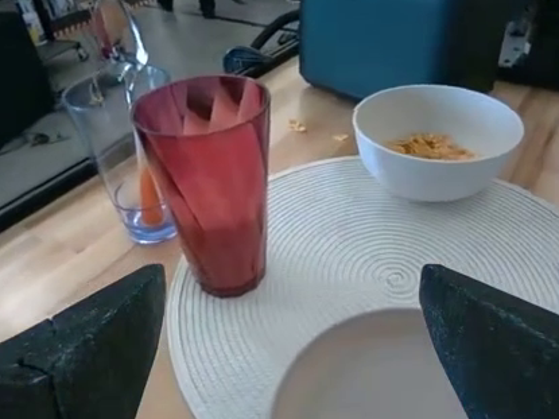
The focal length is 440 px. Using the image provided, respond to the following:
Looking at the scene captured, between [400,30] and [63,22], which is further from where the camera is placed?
[63,22]

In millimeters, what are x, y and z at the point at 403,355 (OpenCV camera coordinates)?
(82, 97, 297)

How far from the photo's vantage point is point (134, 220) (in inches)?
15.34

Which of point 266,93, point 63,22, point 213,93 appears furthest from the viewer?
point 63,22

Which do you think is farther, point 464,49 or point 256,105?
point 464,49

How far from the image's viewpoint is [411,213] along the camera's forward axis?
0.417 meters

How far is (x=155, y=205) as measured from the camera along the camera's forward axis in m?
0.383

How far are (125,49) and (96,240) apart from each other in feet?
0.596

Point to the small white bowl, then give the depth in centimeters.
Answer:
(438,138), 47.2 centimeters

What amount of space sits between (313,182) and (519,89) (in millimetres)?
352

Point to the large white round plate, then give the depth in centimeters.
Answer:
(385, 249), 38.1 centimeters

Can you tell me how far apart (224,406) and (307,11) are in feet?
1.572

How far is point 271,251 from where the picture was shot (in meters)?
0.389

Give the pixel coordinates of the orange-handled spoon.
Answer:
(147, 191)

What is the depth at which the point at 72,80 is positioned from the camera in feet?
9.700

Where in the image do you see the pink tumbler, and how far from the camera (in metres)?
[210,182], 0.267 metres

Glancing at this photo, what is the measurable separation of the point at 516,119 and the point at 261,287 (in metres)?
0.273

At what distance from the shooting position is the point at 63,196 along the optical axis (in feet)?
1.545

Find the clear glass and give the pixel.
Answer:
[119, 148]

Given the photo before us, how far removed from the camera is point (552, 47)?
0.580 m

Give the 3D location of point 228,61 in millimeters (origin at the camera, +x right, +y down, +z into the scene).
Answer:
(-85, -241, 703)

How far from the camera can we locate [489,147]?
43.1cm
